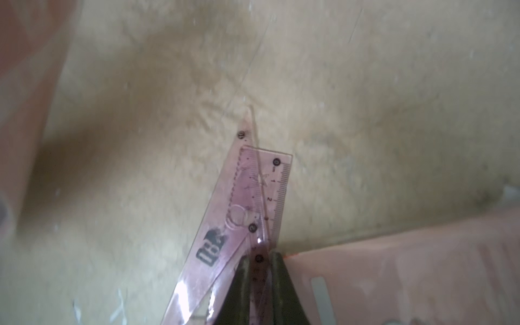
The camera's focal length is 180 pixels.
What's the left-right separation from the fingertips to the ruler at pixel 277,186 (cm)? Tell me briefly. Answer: Looks like 0.9 centimetres to the right.
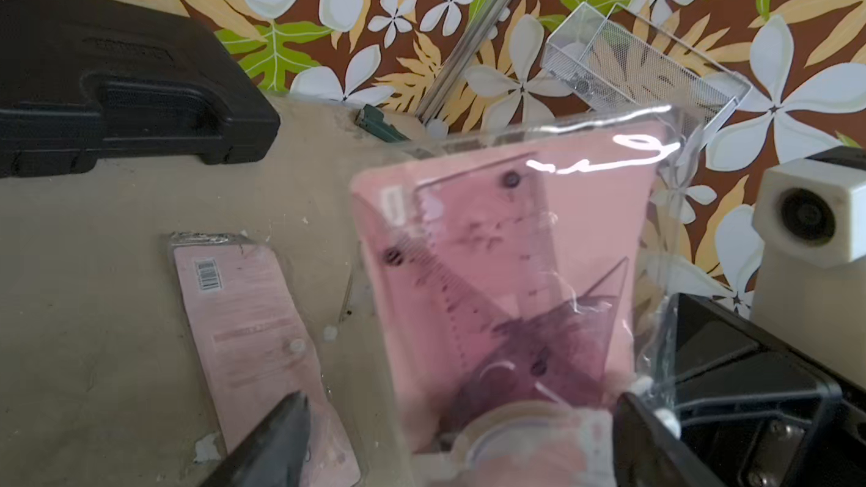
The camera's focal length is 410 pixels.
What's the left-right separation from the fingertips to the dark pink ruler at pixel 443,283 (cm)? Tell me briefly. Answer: Looks like 0.5 centimetres to the left.
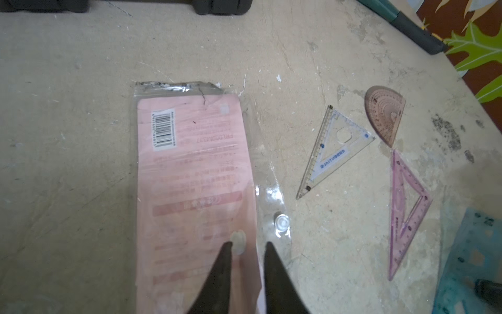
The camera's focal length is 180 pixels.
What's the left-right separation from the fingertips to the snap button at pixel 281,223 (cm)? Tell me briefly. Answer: Looks like 2.7 centimetres to the right.
